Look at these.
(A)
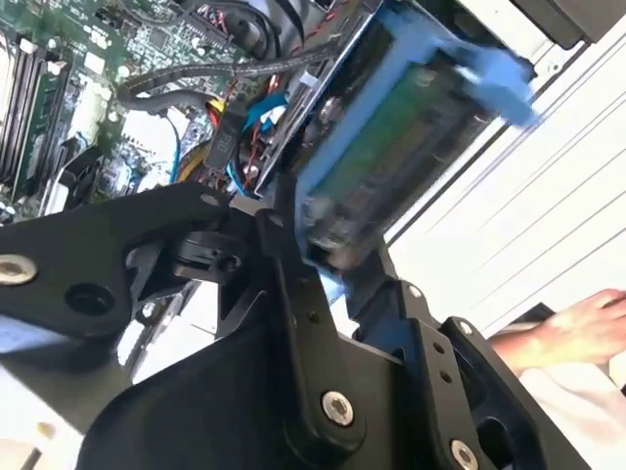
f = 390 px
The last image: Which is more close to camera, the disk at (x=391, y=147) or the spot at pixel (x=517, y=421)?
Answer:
the spot at pixel (x=517, y=421)
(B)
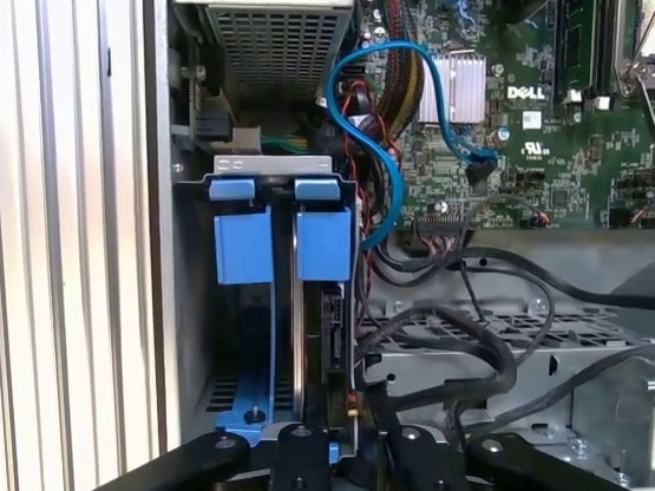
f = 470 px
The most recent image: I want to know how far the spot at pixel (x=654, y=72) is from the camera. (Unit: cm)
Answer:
32.8 cm
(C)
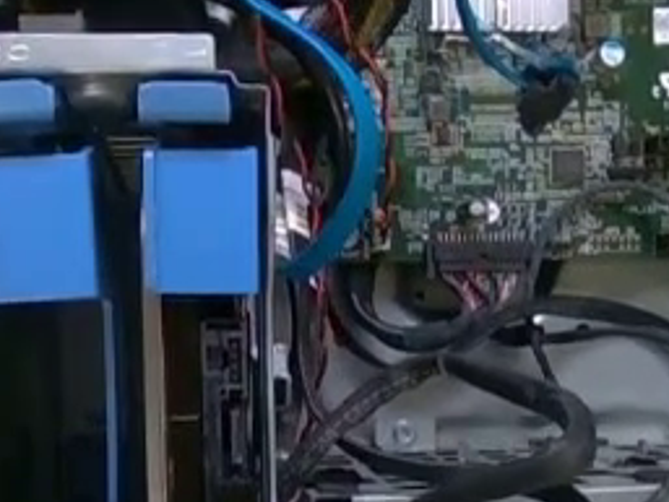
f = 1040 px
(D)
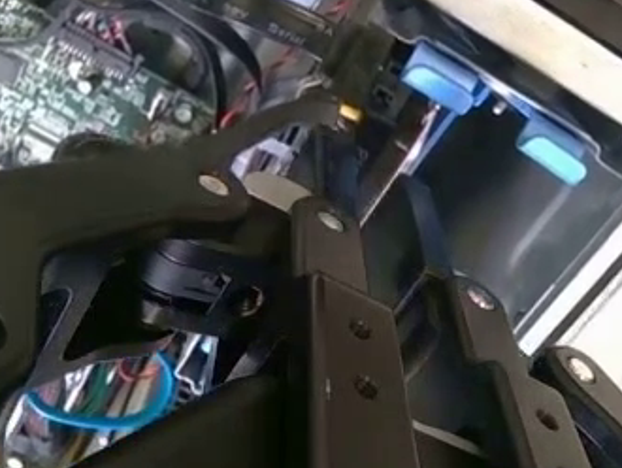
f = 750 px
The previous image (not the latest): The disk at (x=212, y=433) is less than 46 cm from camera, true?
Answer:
yes
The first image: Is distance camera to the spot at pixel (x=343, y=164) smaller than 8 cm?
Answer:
no
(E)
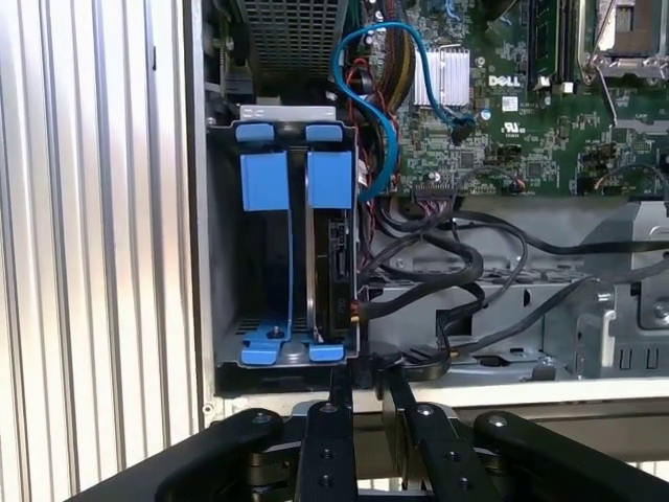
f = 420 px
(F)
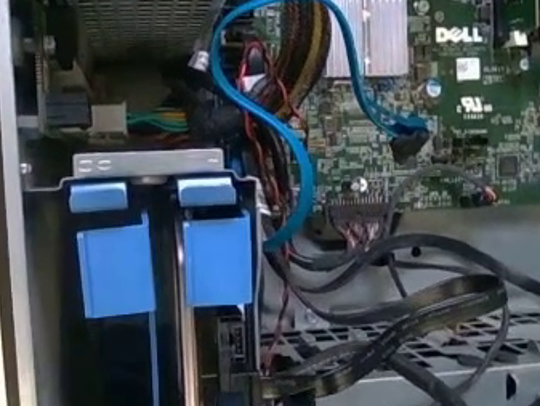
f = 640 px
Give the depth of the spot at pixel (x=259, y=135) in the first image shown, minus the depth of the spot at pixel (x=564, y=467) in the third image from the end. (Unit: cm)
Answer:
19.2 cm
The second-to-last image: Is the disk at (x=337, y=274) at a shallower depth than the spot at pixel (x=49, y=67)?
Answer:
yes
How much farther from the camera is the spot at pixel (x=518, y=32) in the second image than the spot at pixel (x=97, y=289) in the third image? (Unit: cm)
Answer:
13.3 cm
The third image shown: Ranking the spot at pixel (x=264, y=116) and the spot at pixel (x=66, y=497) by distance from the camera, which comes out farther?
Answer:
the spot at pixel (x=66, y=497)
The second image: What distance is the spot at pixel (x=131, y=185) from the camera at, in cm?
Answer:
31.6 cm
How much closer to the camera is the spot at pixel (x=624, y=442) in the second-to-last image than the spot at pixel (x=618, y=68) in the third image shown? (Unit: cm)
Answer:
14.7 cm
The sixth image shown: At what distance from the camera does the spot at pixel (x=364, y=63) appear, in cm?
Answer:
33.2 cm
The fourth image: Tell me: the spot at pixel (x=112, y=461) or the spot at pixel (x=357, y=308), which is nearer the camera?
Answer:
the spot at pixel (x=112, y=461)
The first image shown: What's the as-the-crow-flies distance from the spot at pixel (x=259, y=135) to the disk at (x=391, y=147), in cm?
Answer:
15.6 cm
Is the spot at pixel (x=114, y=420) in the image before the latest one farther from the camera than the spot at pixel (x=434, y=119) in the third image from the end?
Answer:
yes
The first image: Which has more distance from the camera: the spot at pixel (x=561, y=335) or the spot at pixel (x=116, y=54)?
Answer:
the spot at pixel (x=561, y=335)
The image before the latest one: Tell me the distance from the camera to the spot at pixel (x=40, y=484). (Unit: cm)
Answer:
33.8 cm
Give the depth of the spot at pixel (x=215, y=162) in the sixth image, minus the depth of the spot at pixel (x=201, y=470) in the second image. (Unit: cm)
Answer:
9.3 cm
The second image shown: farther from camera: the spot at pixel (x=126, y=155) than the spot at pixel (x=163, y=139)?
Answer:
yes
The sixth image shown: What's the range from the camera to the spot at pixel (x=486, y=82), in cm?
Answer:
35.4 cm
